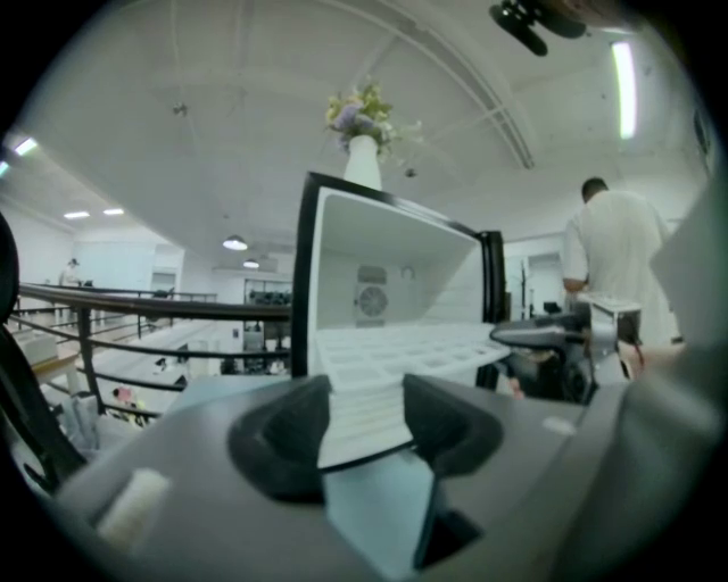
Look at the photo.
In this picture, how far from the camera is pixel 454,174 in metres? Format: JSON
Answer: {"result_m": 2.65}
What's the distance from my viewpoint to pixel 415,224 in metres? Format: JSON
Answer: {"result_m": 0.29}
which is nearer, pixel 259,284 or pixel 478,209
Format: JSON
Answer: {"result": "pixel 478,209"}
